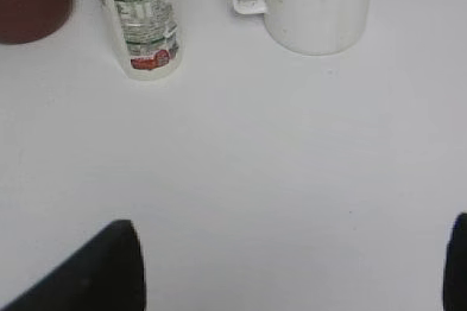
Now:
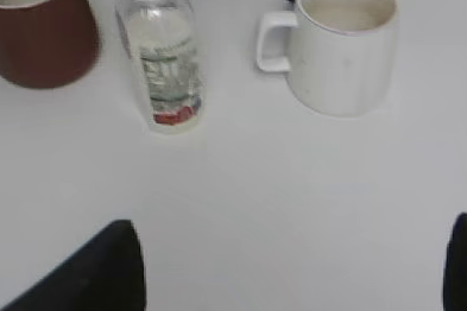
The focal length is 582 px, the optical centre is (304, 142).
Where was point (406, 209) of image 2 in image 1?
[389, 141]
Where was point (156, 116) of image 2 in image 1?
[133, 61]
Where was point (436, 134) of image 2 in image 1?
[416, 69]
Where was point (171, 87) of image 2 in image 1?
[146, 28]
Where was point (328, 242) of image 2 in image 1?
[313, 175]
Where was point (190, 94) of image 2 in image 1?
[166, 36]
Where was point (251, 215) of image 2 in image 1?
[235, 154]
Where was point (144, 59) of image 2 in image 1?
[117, 0]
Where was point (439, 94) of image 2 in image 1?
[417, 31]
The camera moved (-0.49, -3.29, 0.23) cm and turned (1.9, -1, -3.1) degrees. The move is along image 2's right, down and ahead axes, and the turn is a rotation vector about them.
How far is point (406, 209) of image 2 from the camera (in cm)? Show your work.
Same point in image 1: (389, 141)
Lens distortion: small
Without the rotation = (389, 141) rotated by (-1.9, 1, 3.1) degrees = (399, 165)
Parallax in y = 165 - 209 = -44 px
Pixels from centre = 165 - 142 = 23 px
Depth = (focal length × move down - pixels from centre × move ahead) / parallax = (582 × (-3.29) - 23 × 0.23) / (-44) = (-1914.78 - 5.29) / (-44) = -1920.07 / (-44) = 43.6 cm
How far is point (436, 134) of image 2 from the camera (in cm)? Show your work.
Same point in image 1: (416, 69)
Lens distortion: small
Without the rotation = (416, 69) rotated by (-1.9, 1, 3.1) degrees = (429, 95)
Parallax in y = 95 - 134 = -39 px
Pixels from centre = 95 - 142 = -47 px
Depth = (focal length × move down - pixels from centre × move ahead) / parallax = (582 × (-3.29) - (-47) × 0.23) / (-39) = (-1914.78 - (-10.81)) / (-39) = -1903.97 / (-39) = 48.8 cm
